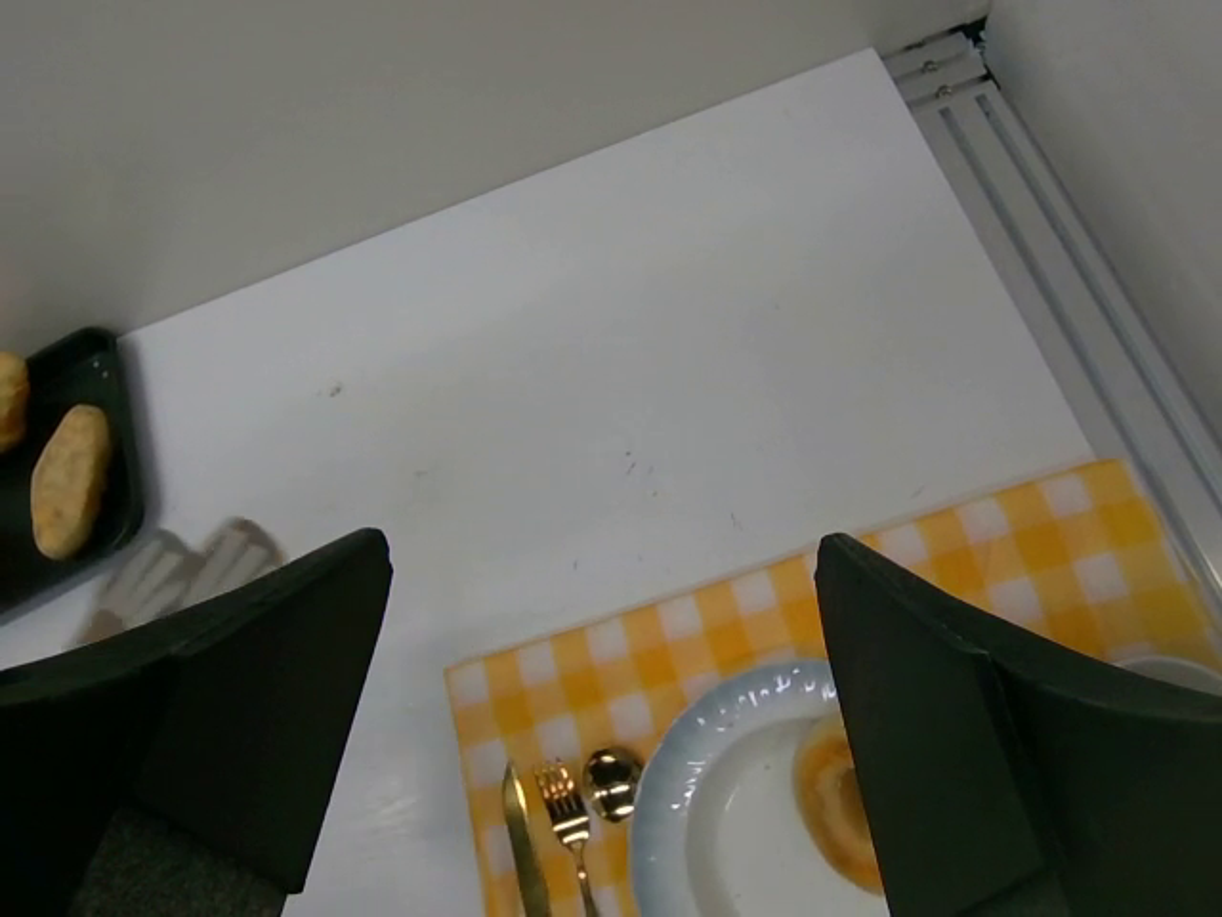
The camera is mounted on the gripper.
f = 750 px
If an object sitting exactly at the photo's centre swapped places with the yellow checked cloth at 1066,554, which way would the yellow checked cloth at 1066,554 move, right or left? Left.
In an upside-down mirrored copy of this picture, flipped only top to bottom, which half holds the part of the yellow checked cloth at 1066,554: left or right? Right.
